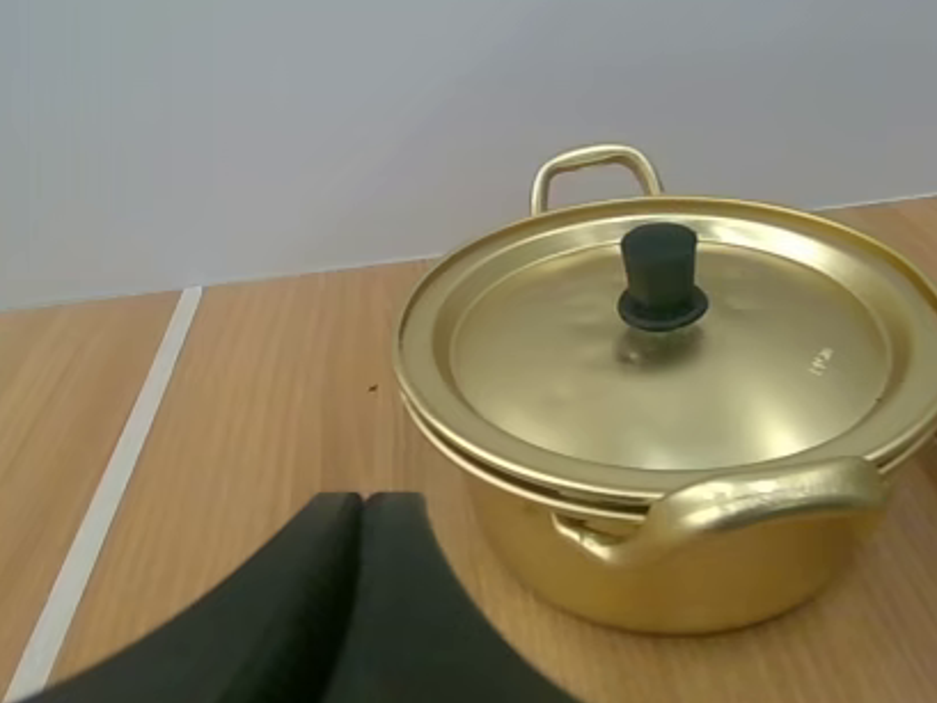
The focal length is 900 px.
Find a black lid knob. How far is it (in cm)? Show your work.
Pixel: (663, 298)
Edges: (663, 223), (663, 330)
Apparent size = 330 - 223 = 107 px
Real size: about 3.3 cm
Distance = focal length * real size / apparent size = 900 * 3.3 / 107 = 27.8 cm
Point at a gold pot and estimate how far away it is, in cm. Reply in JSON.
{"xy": [683, 390], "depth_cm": 25.0}
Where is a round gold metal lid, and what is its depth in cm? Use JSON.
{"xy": [821, 353], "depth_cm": 25.7}
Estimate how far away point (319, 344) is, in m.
0.434
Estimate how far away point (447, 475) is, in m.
0.341
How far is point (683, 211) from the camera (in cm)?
34.3
